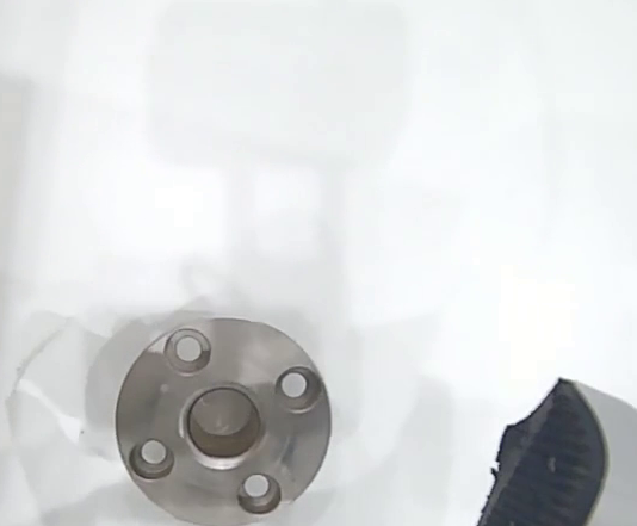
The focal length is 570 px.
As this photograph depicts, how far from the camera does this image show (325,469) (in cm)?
16.8

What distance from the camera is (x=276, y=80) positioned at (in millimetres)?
170

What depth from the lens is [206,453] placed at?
14.1 centimetres

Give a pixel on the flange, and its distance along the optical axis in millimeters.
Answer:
(226, 419), 143 millimeters

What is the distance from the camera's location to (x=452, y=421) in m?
0.175

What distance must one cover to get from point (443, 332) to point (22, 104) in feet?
0.450

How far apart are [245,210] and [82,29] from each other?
0.066m

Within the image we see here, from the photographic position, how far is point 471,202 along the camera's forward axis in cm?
17.8

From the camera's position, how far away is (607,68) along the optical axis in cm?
18.5

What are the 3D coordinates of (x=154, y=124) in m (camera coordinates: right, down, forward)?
(-0.047, -0.039, 0.164)

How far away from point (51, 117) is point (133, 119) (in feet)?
0.075

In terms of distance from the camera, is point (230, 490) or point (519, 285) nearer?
point (230, 490)

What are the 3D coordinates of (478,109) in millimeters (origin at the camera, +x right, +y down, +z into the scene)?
(44, -43, 179)

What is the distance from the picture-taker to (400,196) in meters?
0.174

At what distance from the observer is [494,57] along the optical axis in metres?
0.180

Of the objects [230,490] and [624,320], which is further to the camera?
[624,320]

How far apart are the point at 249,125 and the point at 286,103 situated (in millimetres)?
12
